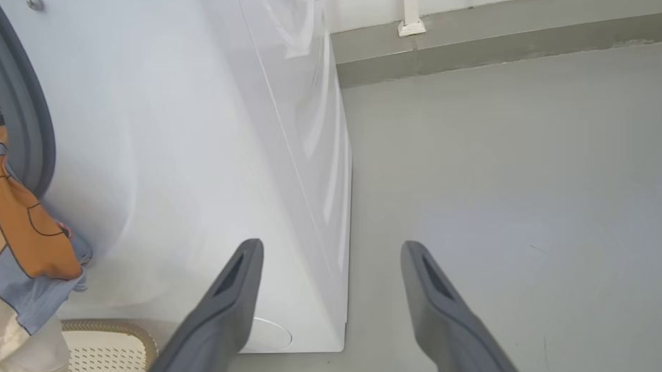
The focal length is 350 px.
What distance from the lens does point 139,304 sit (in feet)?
1.18

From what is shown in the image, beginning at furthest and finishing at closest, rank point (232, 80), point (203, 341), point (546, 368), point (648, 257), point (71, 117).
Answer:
point (648, 257) > point (546, 368) > point (71, 117) > point (232, 80) > point (203, 341)

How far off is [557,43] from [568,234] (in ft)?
1.72

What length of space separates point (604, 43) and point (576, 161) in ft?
1.34

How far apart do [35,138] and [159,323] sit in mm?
245

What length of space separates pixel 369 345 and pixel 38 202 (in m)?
0.38

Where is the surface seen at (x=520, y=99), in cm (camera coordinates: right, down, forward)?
(38.5, -17.4, 70.7)

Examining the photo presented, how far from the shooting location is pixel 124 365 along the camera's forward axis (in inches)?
17.14

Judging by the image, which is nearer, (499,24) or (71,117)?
(71,117)

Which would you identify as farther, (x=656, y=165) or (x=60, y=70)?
(x=656, y=165)

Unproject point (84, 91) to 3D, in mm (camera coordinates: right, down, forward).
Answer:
(-154, -59, 212)

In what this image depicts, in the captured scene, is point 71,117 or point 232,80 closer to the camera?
point 232,80

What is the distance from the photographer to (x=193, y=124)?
20.3 cm

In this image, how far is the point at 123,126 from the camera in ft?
0.69

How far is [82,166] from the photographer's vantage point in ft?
0.84

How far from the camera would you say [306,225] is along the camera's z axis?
0.30 meters

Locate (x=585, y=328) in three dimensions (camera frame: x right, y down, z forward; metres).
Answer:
(0.293, 0.163, 0.392)

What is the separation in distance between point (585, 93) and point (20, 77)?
83.9cm

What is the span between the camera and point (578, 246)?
1.516 feet

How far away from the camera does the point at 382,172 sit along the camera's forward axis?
2.128 ft

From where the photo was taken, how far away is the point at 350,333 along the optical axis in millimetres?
450

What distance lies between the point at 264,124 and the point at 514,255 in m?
0.41

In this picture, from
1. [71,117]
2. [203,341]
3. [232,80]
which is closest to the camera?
[203,341]
